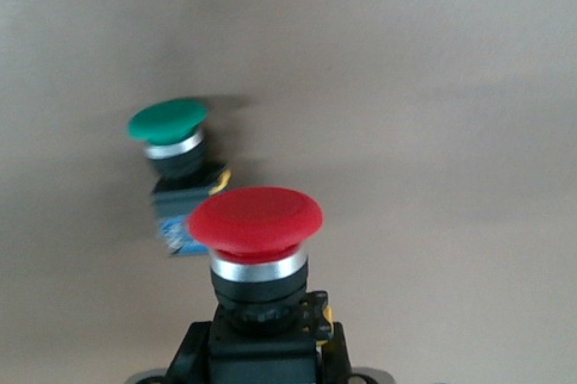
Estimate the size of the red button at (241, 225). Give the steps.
True span ≈ 3.9 cm
Endpoints: (188, 225), (320, 225)
Span in pixels = 320 - 188 = 132 px
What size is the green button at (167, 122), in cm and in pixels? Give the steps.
True span ≈ 3.8 cm
Endpoints: (130, 135), (205, 110)
Span in pixels = sqrt((205 - 130)^2 + (135 - 110)^2) = 79 px
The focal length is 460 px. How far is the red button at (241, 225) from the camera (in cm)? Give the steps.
Distance = focal length * true span / span in pixels = 460 * 3.9 / 132 = 13.6 cm
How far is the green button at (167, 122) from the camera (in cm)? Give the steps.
Distance = focal length * true span / span in pixels = 460 * 3.8 / 79 = 22.1 cm
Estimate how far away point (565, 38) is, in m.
0.219
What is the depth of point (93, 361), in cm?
33.4
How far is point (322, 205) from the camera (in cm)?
26.6
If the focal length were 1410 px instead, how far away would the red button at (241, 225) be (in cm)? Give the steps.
Distance = focal length * true span / span in pixels = 1410 * 3.9 / 132 = 41.7 cm
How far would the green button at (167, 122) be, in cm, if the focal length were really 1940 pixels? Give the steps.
Distance = focal length * true span / span in pixels = 1940 * 3.8 / 79 = 93.3 cm
